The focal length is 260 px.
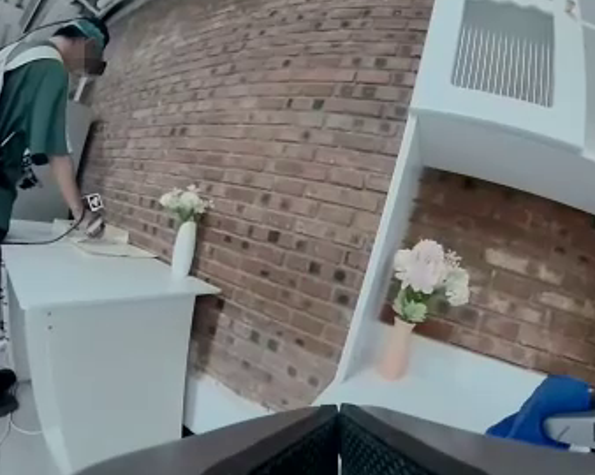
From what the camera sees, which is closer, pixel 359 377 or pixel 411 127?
pixel 411 127

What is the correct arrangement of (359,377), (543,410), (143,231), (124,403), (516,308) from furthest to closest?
(143,231) → (124,403) → (516,308) → (359,377) → (543,410)

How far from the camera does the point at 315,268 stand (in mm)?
809

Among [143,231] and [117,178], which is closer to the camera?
[143,231]

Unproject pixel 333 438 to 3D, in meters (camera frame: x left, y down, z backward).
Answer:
(-0.013, 0.081, -0.089)

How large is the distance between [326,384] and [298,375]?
0.326 feet

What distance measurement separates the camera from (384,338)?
2.005 feet

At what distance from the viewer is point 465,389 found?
492 millimetres

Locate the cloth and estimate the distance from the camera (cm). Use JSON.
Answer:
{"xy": [548, 407], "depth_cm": 16.0}

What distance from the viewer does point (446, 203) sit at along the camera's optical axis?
65.3cm

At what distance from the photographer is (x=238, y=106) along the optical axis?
102.4cm

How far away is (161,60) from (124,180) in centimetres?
70.7

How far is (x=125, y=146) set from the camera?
4.589 ft

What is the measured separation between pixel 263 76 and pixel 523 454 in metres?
1.187

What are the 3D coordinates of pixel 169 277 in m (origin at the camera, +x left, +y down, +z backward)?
(0.459, 0.133, -0.923)

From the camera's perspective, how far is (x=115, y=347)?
0.635 metres

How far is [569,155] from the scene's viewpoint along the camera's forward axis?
30.9cm

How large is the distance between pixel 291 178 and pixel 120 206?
3.436 feet
